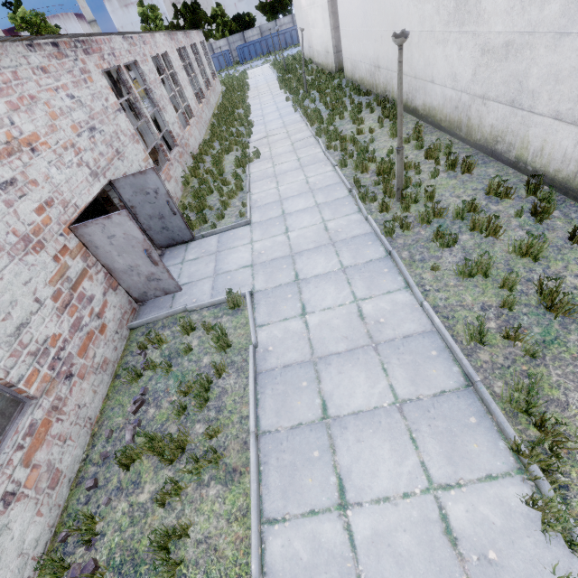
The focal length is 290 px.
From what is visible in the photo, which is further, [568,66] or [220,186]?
[220,186]

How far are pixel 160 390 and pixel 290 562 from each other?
3247 millimetres

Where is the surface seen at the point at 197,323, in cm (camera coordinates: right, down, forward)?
(-193, 73, 608)

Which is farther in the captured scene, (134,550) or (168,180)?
(168,180)

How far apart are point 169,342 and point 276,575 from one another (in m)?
4.14

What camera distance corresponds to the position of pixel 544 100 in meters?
5.89

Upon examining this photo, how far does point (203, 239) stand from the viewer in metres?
8.59

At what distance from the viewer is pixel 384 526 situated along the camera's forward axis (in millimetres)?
3096

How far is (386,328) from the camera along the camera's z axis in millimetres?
4828

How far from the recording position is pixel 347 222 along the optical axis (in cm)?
733

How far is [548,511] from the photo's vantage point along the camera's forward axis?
2.87 m

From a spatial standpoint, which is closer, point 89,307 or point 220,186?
point 89,307

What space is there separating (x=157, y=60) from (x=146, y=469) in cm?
1710

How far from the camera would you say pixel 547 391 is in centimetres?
360

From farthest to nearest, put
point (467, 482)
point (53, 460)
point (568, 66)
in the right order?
point (568, 66) → point (53, 460) → point (467, 482)

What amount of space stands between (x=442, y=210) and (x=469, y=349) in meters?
3.77

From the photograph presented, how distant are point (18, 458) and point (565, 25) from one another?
1092 cm

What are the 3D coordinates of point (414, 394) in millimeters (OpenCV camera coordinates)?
(1720, 1447, 3975)

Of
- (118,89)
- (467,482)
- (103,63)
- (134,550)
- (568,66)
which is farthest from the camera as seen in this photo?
(118,89)

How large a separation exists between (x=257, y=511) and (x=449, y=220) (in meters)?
6.41

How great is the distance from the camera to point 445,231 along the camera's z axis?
6156 millimetres

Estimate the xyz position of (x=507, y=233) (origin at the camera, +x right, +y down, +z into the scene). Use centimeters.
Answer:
(428, -109, 567)

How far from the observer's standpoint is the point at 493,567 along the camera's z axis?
270 centimetres
